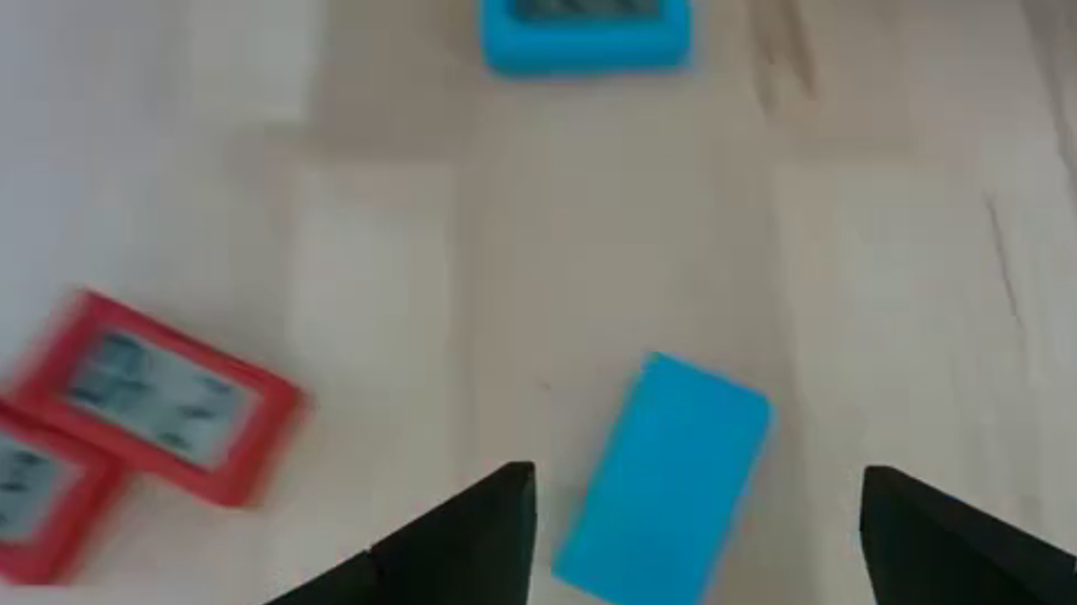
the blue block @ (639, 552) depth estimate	17.6 cm
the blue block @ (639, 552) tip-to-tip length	6.2 cm
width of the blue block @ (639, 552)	3.5 cm
